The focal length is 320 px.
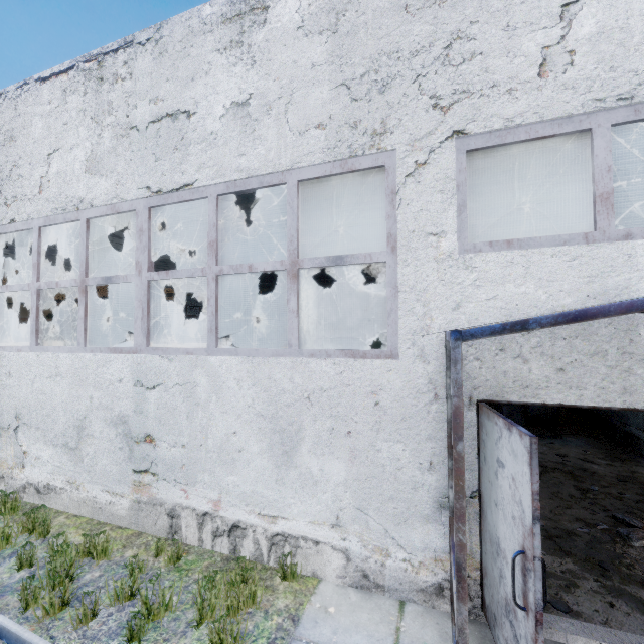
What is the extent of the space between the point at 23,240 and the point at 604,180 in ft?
61.3

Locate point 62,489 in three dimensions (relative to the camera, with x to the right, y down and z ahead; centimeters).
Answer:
(-446, 288, 554)

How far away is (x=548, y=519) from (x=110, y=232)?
1551cm

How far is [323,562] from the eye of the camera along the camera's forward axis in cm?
395

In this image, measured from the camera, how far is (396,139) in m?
3.82

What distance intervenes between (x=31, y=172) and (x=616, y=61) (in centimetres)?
890

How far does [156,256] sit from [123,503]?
13.9 meters

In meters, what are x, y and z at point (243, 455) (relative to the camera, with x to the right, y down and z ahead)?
(-1.07, 1.81, 4.38)

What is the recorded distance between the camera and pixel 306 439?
4.08m

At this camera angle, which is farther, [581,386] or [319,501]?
[319,501]

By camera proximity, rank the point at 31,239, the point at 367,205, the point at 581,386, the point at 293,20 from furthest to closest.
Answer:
the point at 31,239
the point at 367,205
the point at 293,20
the point at 581,386

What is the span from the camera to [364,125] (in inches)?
156

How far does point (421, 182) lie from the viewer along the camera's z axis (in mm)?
3715

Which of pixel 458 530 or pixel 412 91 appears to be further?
pixel 412 91

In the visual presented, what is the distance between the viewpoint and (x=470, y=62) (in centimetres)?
358

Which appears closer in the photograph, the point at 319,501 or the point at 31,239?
the point at 319,501

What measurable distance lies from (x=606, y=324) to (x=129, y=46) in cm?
785

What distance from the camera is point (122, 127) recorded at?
5355mm

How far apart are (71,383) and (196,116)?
4.87m

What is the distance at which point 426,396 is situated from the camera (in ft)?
11.9

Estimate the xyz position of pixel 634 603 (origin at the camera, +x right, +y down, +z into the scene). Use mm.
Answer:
(3354, 3020, 3457)

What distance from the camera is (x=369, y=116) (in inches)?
155

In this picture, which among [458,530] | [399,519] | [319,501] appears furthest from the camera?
[319,501]
